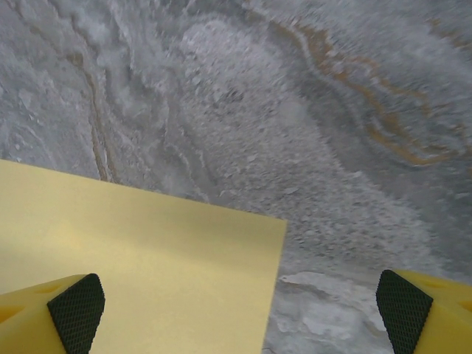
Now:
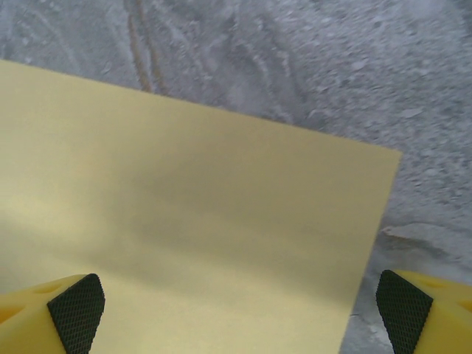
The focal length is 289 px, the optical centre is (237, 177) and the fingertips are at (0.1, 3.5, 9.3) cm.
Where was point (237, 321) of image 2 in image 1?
out of view
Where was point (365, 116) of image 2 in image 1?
[259, 194]
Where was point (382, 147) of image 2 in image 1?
[273, 216]
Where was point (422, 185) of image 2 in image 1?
[304, 242]
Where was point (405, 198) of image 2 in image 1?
[293, 252]
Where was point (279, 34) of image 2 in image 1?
[196, 138]
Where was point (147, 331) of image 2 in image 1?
out of view
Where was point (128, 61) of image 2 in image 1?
[91, 159]
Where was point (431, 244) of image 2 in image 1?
[316, 287]
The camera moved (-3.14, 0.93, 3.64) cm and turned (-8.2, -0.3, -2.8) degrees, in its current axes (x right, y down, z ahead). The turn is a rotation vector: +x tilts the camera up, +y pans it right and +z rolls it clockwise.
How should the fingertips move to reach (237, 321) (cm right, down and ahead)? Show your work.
Same point in image 1: out of view, so can't triangulate
Depth by eye ~ 10.8 cm
Right of the camera = (x - centre x) * depth / focal length = (237 - 237) * 10.8 / 289 = 0.0 cm
Down from the camera = (y - centre y) * depth / focal length = (321 - 177) * 10.8 / 289 = 5.4 cm
From the fingertips = (right, down, depth) - fingertips = (0.0, 5.4, 10.8) - (0.1, 3.5, 9.3) = (-0.1, 1.9, 1.5) cm
Between the fingers? no
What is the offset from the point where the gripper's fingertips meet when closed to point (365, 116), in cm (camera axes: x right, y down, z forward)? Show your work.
Same point in image 1: (259, 194)
Lens distortion: small
With the camera's turn undone = (259, 194) rotated by (8.2, 0.3, 2.8) degrees = (261, 154)
Shift in x = 261 - 365 = -104 px
Pixels from centre = 261 - 237 = 24 px
Depth = (focal length * move right - pixels from centre * move ahead) / shift = (289 * (-3.14) - 24 * 3.64) / (-104) = (-907.46 - 87.36) / (-104) = -994.82 / (-104) = 9.6 cm
Right of the camera = (x - centre x) * depth / focal length = (365 - 237) * 9.6 / 289 = 4.3 cm
Down from the camera = (y - centre y) * depth / focal length = (116 - 177) * 9.6 / 289 = -2.0 cm
From the fingertips = (right, down, depth) - fingertips = (4.3, -2.0, 9.6) - (0.1, 3.5, 9.3) = (4.2, -5.5, 0.3) cm
Between the fingers? no
